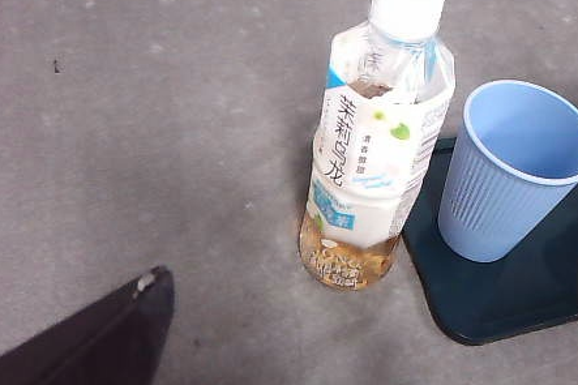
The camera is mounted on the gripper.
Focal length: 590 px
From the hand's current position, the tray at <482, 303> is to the right.
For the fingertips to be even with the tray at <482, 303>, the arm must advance 0.219 metres.
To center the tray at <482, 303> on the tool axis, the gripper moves 0.067 metres to the right and 0.165 metres down.
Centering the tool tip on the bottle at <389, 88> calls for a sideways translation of 0.004 metres to the right.
